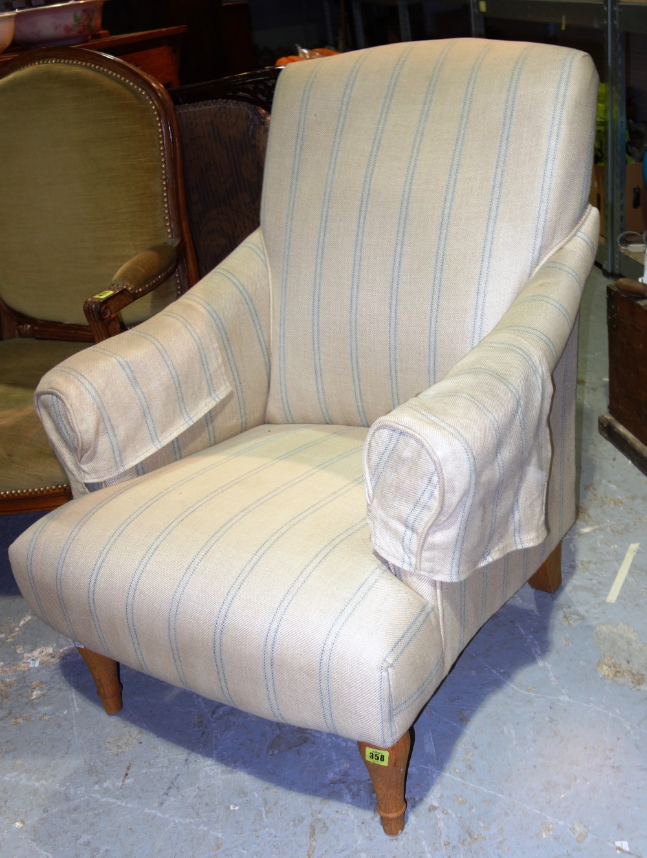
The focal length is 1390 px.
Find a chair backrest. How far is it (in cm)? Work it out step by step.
Location: (412, 210)
Edges: (271, 420), (522, 45)
Size in pixels = sqrt((522 - 271)^2 + (420 - 45)^2) = 451 px
True size: about 71.2 cm
Distance from the camera = focal length * true size / size in pixels = 1390 * 71.2 / 451 = 219.4 cm
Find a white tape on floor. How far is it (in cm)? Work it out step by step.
Location: (623, 571)
Edges: (609, 600), (636, 542)
Size in pixels = sqrt((636 - 609)^2 + (600 - 542)^2) = 64 px
True size: about 11.0 cm
Distance from the camera = focal length * true size / size in pixels = 1390 * 11.0 / 64 = 238.9 cm
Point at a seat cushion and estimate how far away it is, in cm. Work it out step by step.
Location: (244, 583)
Edges: (38, 521), (439, 645)
Size in pixels = sqrt((439 - 38)^2 + (645 - 521)^2) = 420 px
True size: about 59.3 cm
Distance from the camera = focal length * true size / size in pixels = 1390 * 59.3 / 420 = 196.3 cm
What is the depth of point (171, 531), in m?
2.013
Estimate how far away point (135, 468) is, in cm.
218.4
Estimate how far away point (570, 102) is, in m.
2.053
